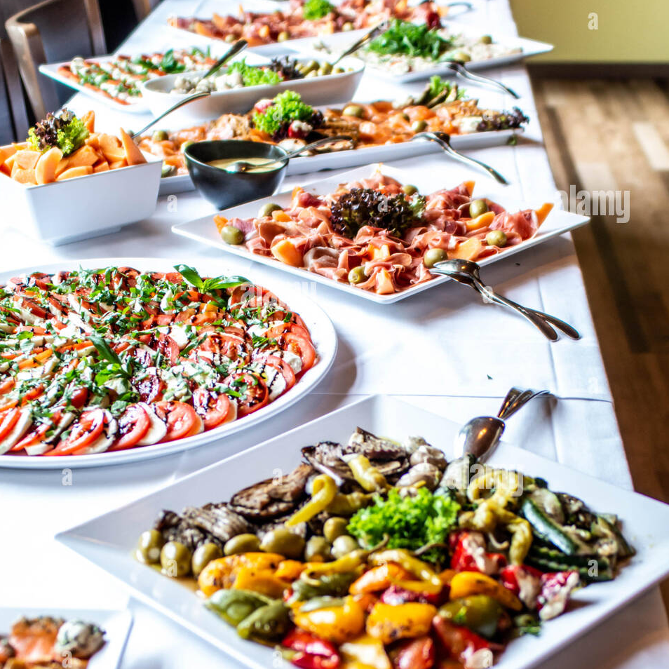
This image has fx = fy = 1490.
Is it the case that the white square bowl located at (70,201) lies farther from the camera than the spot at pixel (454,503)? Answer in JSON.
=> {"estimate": true}
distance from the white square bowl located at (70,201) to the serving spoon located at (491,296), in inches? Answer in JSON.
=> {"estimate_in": 20.7}
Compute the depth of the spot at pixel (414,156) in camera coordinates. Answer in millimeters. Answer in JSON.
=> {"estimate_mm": 2174}
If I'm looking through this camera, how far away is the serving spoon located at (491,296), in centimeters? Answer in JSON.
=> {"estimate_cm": 161.2}
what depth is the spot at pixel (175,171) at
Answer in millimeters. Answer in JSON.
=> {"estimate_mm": 2062}
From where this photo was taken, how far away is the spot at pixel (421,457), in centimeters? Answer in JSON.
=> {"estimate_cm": 127.0}
